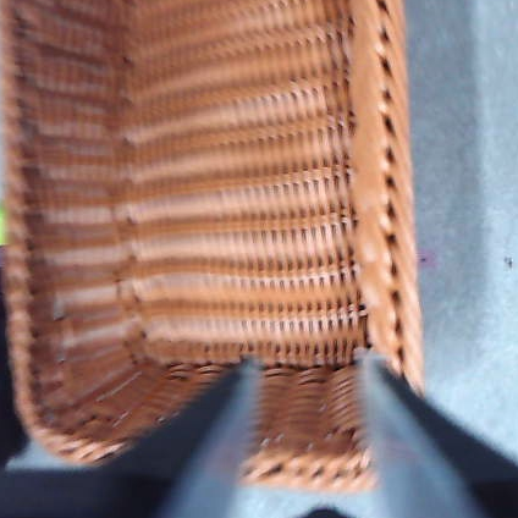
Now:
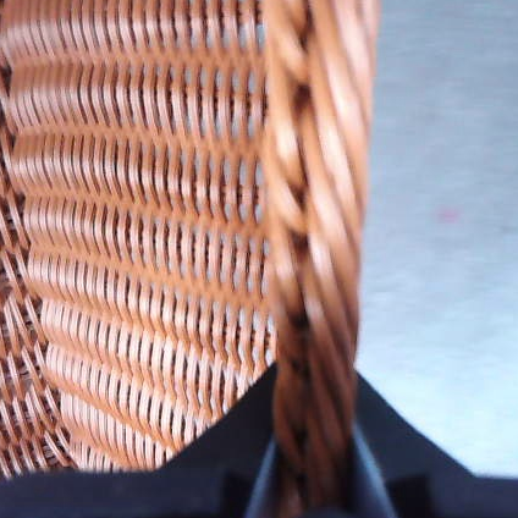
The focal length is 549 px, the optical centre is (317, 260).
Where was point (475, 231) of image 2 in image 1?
[466, 272]
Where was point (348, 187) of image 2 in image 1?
moved
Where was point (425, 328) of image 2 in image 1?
hidden
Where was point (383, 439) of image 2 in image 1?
on the gripper
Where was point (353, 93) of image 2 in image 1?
moved
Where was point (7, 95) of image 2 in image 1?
out of view
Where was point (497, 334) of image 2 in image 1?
out of view
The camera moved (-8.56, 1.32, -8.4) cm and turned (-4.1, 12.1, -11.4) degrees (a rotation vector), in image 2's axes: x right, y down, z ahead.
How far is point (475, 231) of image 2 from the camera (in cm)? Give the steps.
Same point in image 1: (466, 272)
Lens distortion: small
Corrected for the turn = (466, 272) rotated by (4.1, -12.1, 11.4) degrees = (346, 250)
Parallax in x = 346 − 475 = -129 px
Pixels from centre = 346 − 317 = 29 px
Depth = (focal length × move right − pixels from centre × move ahead) / parallax = (549 × (-8.56) − 29 × (-8.4)) / (-129) = (-4699.44 − (-243.6)) / (-129) = -4455.84 / (-129) = 34.5 cm
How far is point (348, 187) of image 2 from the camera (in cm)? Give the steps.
Same point in image 1: it moved, so can't triangulate
Estimated depth ≈ 8.4 cm
